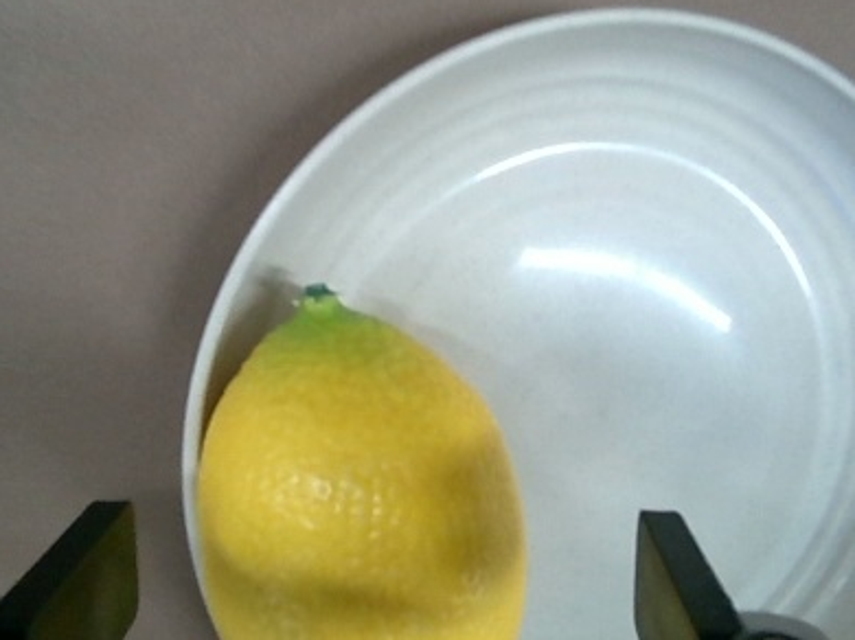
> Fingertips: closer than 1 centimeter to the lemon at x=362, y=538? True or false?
false
